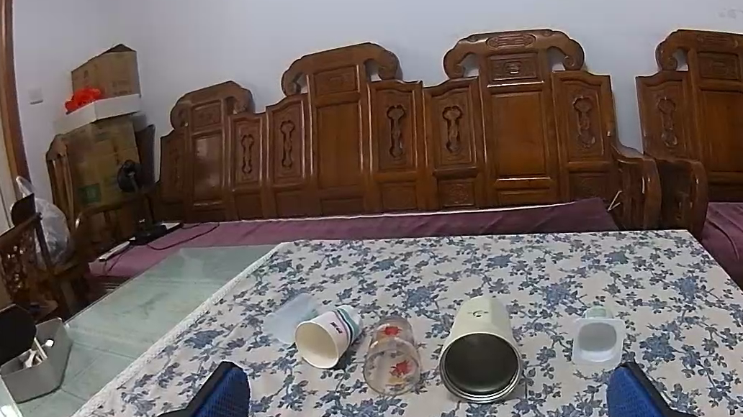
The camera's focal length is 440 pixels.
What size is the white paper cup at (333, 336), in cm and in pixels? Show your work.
True size ≈ 9.7 cm
Endpoints: (299, 353), (361, 324)
Size in pixels = sqrt((361 - 299)^2 + (353 - 324)^2) = 68 px
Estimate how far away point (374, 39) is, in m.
1.65
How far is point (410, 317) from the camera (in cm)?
68.8
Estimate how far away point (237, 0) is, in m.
1.71
